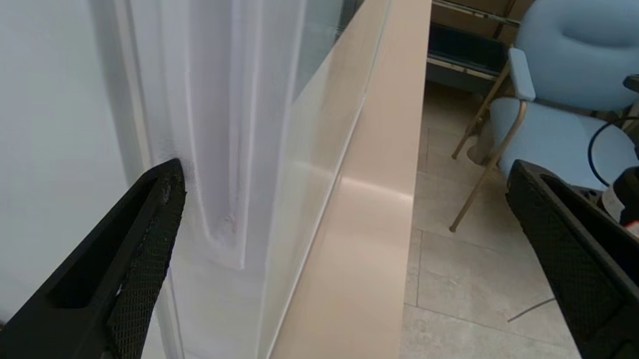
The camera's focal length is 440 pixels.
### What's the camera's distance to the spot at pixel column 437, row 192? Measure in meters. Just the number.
1.79

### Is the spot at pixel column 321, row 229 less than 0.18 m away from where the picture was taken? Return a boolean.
False

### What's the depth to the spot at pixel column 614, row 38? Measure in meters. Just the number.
1.36

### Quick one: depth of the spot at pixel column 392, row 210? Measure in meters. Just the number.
0.44

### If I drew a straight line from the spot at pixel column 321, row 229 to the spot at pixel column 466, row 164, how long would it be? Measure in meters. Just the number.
1.67

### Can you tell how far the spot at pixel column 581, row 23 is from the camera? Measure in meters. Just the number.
1.36

